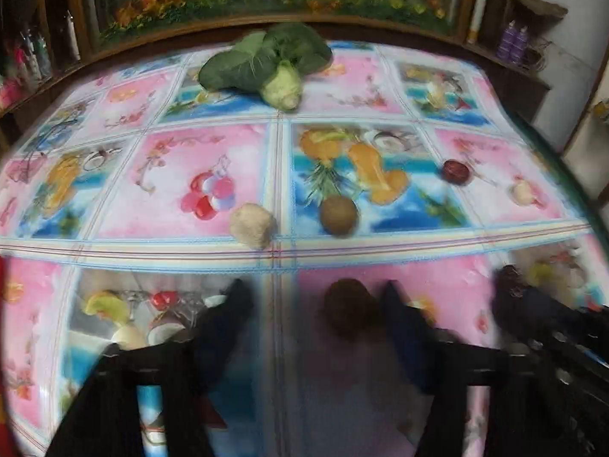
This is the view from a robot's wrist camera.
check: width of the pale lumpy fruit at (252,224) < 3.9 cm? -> yes
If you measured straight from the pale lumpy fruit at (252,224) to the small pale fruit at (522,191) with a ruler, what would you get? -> 21.8 cm
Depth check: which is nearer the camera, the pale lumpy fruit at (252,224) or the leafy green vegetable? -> the pale lumpy fruit
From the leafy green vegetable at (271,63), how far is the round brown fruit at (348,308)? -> 21.9 cm
